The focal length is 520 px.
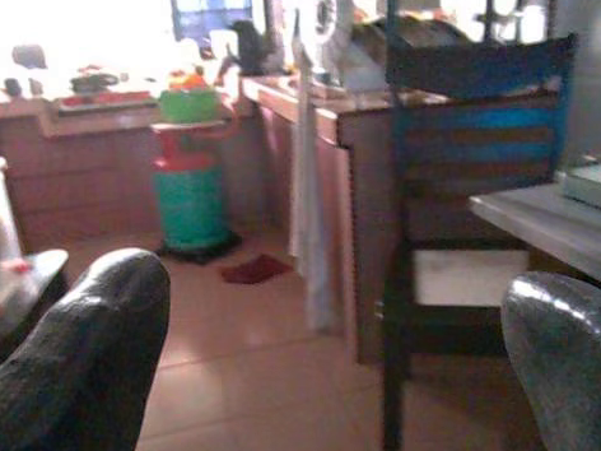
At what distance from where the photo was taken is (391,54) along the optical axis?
1.09 metres

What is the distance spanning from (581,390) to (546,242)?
0.35 meters

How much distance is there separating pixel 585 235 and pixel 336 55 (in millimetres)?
844

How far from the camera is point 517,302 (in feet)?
0.32

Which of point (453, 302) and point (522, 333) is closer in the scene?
point (522, 333)

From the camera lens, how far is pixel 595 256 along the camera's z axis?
351mm

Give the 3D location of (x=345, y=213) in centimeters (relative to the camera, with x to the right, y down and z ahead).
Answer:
(10.9, -2.8, 125.7)

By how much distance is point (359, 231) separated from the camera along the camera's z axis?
124.8 centimetres

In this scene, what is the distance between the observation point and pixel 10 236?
1.13 metres

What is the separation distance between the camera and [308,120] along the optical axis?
1295 millimetres

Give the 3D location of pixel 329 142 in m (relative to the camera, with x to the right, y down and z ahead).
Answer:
(0.068, -0.195, 1.232)

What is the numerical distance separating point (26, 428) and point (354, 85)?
1.15 m

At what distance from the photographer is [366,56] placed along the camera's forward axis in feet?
3.81

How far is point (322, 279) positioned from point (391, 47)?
65.9 cm

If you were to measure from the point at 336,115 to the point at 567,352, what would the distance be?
1098 mm

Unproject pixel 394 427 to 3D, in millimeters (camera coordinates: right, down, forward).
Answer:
(168, 363, 914)

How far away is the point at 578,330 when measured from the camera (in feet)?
0.26

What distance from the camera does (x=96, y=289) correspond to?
0.08 meters
